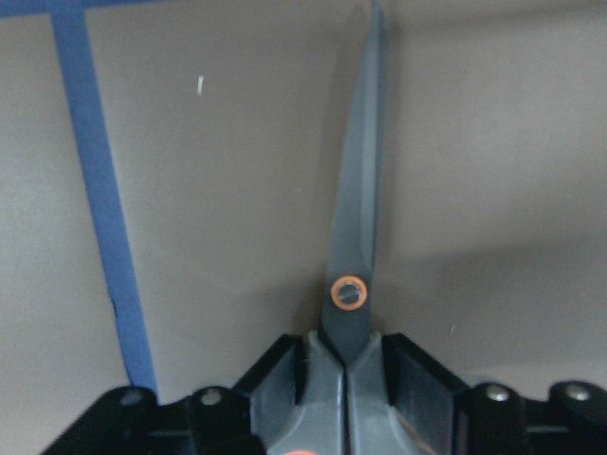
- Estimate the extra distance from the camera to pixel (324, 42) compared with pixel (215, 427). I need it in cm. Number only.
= 4.3
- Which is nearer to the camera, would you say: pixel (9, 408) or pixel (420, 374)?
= pixel (420, 374)
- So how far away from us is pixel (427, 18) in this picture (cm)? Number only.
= 13.1
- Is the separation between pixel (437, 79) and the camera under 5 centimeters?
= Nope
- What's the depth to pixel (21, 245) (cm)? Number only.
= 14.6
